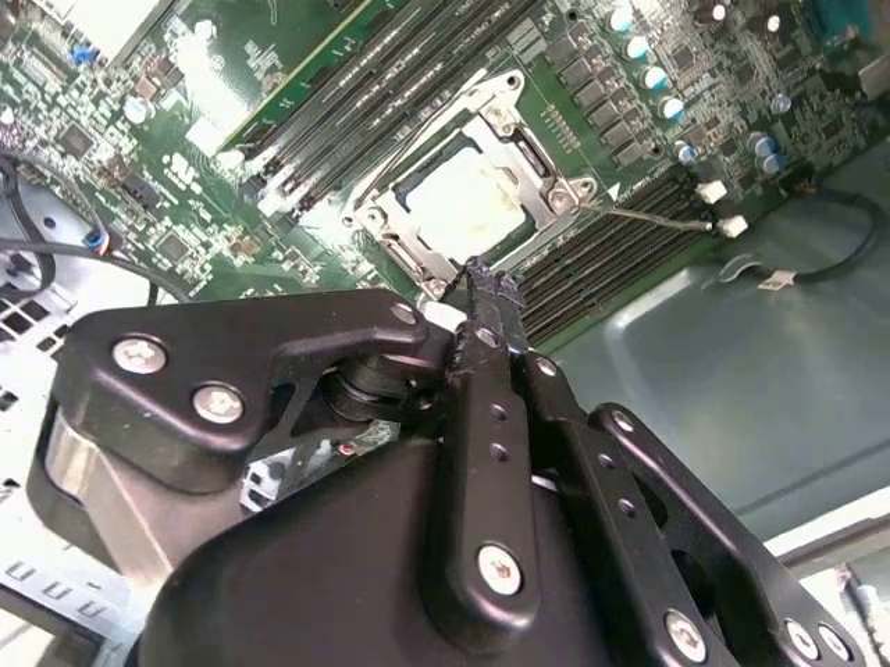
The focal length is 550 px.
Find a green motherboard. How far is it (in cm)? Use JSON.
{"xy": [366, 96], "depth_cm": 22.5}
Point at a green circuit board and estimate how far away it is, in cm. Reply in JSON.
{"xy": [159, 132], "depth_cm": 23.6}
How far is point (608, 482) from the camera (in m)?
0.087
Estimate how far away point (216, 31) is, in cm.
21.7
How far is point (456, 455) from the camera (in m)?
0.079
